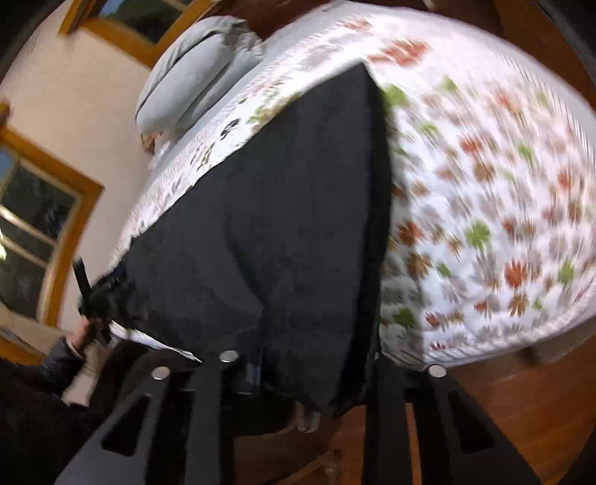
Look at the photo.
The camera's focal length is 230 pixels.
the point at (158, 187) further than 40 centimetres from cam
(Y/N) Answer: Y
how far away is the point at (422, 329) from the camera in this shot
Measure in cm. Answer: approx. 9.4 centimetres
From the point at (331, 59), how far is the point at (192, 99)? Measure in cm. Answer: approx. 97.0 centimetres
